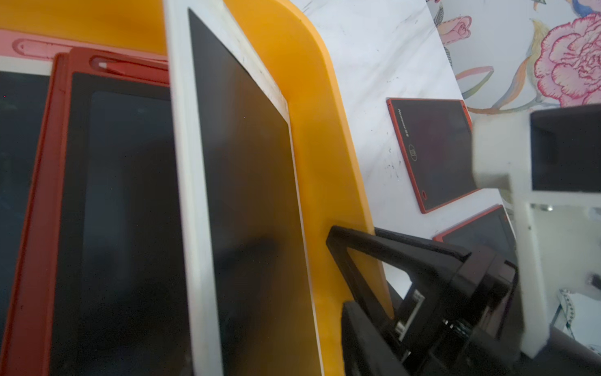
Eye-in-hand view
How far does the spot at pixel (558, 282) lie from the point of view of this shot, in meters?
around 0.122 meters

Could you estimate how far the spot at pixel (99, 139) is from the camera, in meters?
around 0.136 meters

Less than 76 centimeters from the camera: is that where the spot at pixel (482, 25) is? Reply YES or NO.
YES

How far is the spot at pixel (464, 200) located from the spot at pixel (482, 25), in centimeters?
around 34.4 centimeters

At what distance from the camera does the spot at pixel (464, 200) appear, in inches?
around 16.6 inches

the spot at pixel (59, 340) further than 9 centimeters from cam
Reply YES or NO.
YES

